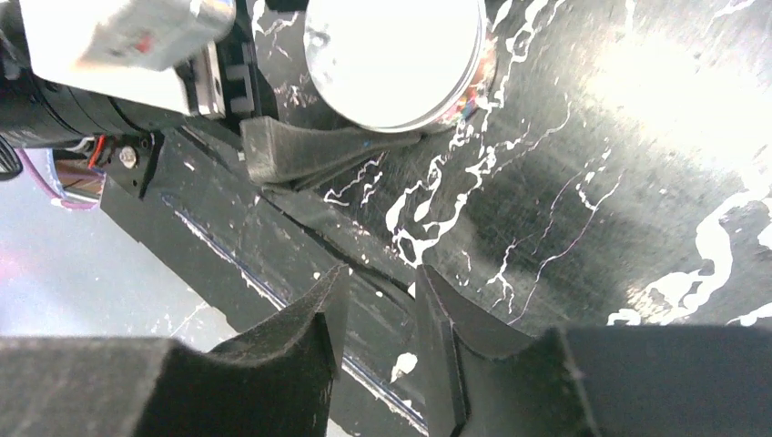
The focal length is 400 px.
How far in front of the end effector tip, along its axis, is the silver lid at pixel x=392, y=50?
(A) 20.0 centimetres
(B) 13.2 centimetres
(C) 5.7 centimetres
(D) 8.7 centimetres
D

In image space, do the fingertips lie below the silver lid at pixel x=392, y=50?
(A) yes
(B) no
A

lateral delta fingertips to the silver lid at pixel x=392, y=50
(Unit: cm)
Right 0.6 centimetres

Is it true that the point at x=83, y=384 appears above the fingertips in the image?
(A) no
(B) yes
A

